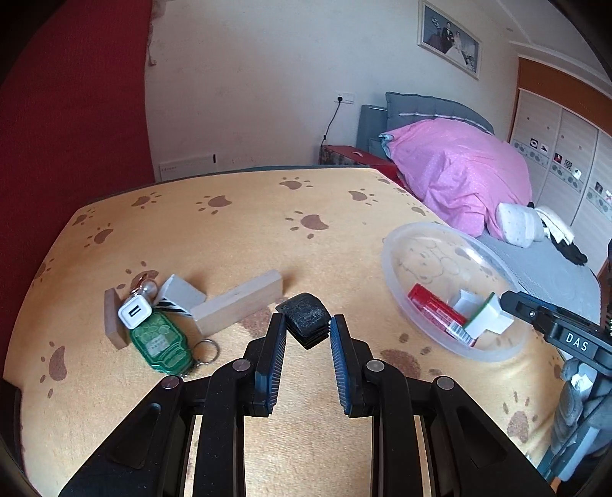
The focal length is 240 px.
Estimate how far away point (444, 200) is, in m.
1.089
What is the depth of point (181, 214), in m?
0.337
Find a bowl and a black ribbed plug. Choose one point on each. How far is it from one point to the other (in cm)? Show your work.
Bowl: at (420, 237), depth ≈ 34.1 cm
Black ribbed plug: at (306, 315), depth ≈ 12.3 cm
Offset across the image ≈ 19.2 cm
Depth offset = 34.1 − 12.3 = 21.8 cm
Total distance = √(offset across the image² + depth offset²) = √(19.2² + 21.8²) = 29.0 cm
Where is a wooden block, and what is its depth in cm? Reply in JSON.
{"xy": [239, 306], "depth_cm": 20.0}
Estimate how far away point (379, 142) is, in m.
1.521
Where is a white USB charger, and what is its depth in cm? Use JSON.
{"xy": [134, 314], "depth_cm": 15.9}
